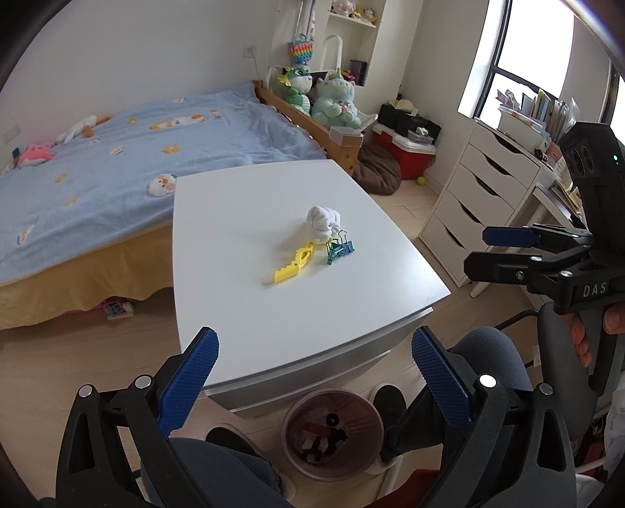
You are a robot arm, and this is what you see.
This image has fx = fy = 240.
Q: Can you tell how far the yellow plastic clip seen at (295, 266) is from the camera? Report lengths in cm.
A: 27.8 centimetres.
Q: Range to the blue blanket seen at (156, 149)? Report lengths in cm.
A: 63.6 centimetres.
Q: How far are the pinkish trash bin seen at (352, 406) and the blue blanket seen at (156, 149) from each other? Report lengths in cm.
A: 98.9 centimetres.
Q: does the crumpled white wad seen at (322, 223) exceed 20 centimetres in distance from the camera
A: Yes.
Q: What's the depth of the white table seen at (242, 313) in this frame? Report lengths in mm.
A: 241 millimetres.
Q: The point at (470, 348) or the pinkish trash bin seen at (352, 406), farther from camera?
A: The pinkish trash bin seen at (352, 406).
